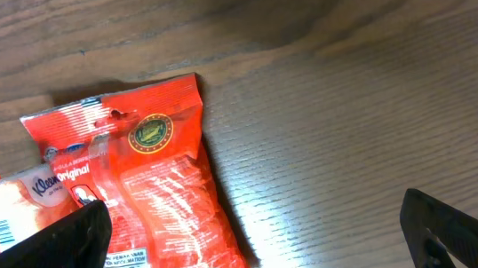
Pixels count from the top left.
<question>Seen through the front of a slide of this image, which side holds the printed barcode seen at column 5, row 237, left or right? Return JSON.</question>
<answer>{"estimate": "left"}</answer>
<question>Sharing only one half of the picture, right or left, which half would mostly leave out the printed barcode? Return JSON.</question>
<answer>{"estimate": "right"}</answer>
